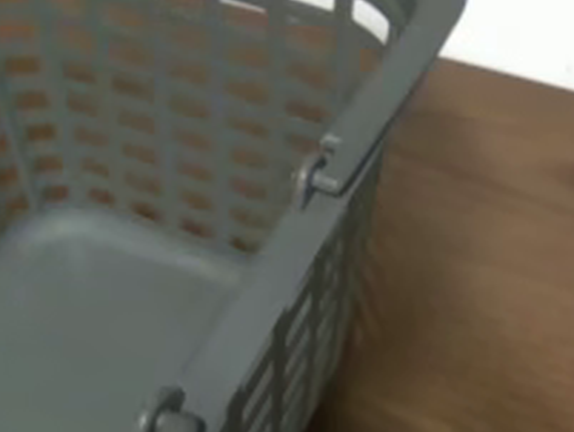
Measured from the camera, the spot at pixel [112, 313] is 0.598 m away.
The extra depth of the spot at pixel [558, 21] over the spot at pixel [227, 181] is 0.160 m.
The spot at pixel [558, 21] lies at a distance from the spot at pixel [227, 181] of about 0.324 m.
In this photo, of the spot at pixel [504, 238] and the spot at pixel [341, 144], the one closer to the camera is the spot at pixel [341, 144].
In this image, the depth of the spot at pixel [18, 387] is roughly 0.565 m.
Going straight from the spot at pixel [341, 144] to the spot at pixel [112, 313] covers 0.324 m.
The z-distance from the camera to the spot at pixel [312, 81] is 0.502 m.
